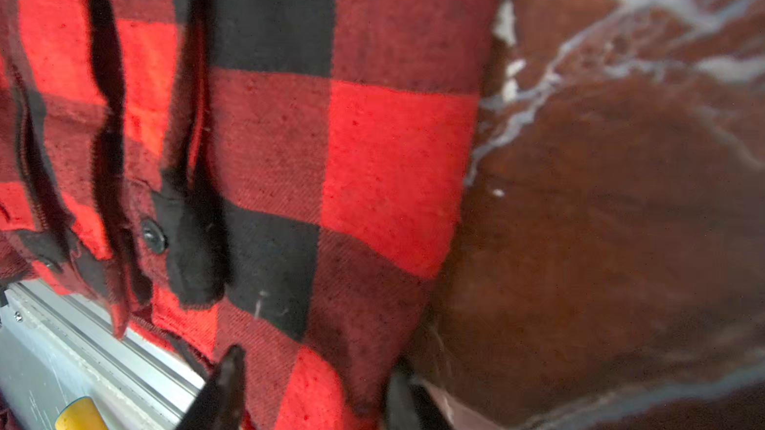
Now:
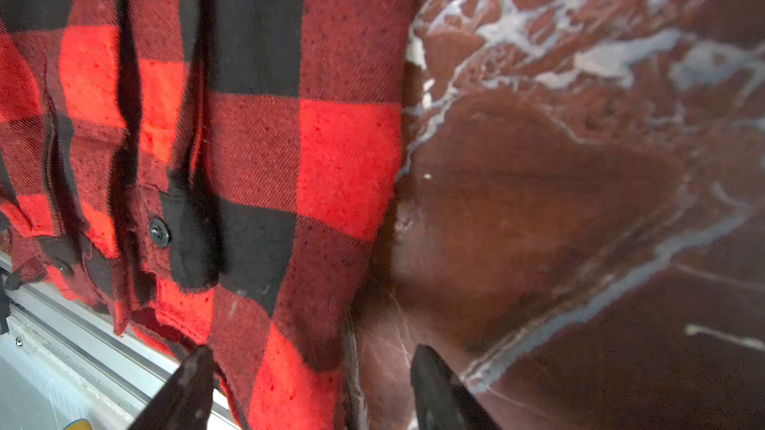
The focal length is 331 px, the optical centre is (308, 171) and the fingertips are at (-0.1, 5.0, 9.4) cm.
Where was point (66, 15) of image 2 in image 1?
out of view
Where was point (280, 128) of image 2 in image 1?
[302, 118]
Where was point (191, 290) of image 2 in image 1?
[192, 306]
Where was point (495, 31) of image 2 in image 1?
out of view
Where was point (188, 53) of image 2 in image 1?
[181, 11]
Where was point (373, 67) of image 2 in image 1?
[448, 40]
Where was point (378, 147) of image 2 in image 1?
[443, 154]
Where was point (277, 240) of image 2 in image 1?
[294, 256]
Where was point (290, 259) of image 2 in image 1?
[313, 280]
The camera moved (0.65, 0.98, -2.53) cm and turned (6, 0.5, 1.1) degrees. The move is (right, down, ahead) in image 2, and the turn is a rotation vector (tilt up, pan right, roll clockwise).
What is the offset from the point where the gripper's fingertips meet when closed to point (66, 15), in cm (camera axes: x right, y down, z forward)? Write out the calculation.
Same point in image 1: out of view, so can't triangulate
Depth by eye ≈ 13.8 cm
Right of the camera ≈ -10.1 cm
Down from the camera ≈ -6.1 cm
Offset = (right, down, depth) − fingertips = (-10.1, -6.1, 13.8) − (-0.1, 5.0, 9.4) = (-10.0, -11.1, 4.4) cm
Between the fingers? no
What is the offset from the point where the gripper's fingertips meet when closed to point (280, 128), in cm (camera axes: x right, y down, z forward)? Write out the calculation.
Same point in image 1: (302, 118)
Lens distortion: small
Corrected for the turn = (302, 118) rotated by (-6, -0.5, -1.1) degrees = (299, 153)
Shift in y = 153 − 128 = 25 px
Pixels from centre = 153 − 171 = -18 px
Depth = (focal length × move down − pixels from centre × move ahead) ÷ shift = (331 × 0.98 − (-18) × (-2.53)) ÷ 25 = (324.38 − 45.54) ÷ 25 = 278.84 ÷ 25 = 11.2 cm
Right of the camera = (x − centre x) × depth ÷ focal length = (280 − 308) × 11.2 ÷ 331 = -0.9 cm
Down from the camera = (y − centre y) × depth ÷ focal length = (128 − 171) × 11.2 ÷ 331 = -1.5 cm
Offset = (right, down, depth) − fingertips = (-0.9, -1.5, 11.2) − (-0.1, 5.0, 9.4) = (-0.8, -6.5, 1.8) cm
Between the fingers? no
